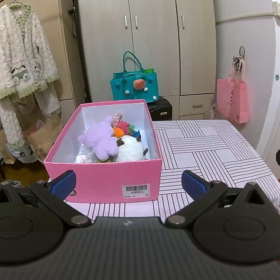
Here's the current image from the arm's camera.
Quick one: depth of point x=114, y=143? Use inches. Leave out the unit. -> 14.4
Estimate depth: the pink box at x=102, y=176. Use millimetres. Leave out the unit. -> 267
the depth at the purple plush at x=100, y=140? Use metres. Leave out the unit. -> 0.368
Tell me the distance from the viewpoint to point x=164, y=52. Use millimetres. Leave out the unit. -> 1110
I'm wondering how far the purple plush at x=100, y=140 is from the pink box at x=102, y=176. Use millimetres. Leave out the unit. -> 120
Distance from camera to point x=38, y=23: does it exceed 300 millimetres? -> Yes.
